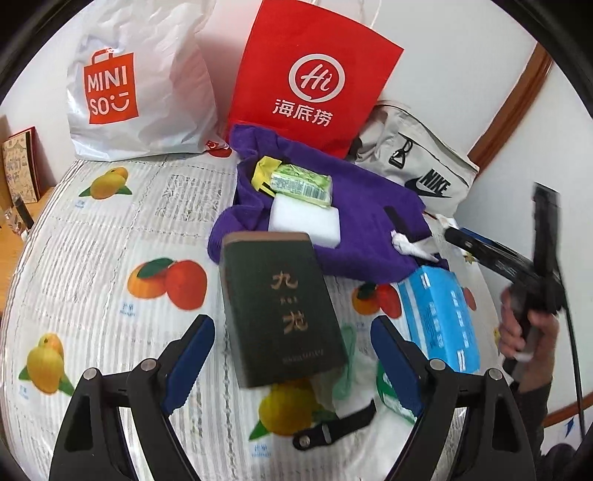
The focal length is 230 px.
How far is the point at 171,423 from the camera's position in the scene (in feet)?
0.425

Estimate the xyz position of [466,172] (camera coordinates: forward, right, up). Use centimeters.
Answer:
(41.2, 42.8, 21.0)

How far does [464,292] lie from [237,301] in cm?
44.0

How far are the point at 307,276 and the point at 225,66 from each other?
35.4 centimetres

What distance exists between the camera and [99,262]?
0.572 ft

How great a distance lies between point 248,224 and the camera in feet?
0.786

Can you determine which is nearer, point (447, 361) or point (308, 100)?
point (447, 361)

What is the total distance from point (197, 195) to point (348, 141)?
280mm

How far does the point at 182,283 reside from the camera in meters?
0.202

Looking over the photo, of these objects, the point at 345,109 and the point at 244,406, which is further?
the point at 345,109

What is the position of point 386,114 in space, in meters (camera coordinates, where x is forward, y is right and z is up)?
(0.340, 0.176, 0.269)

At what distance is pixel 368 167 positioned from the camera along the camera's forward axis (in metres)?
0.413

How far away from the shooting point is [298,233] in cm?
20.2

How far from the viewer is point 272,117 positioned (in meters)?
0.314

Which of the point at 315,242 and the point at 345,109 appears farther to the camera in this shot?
the point at 345,109

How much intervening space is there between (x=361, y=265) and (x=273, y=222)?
113 mm

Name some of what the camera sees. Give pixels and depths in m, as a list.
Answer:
- dark box [281,307]: 0.158 m

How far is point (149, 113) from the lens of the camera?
19.4 centimetres
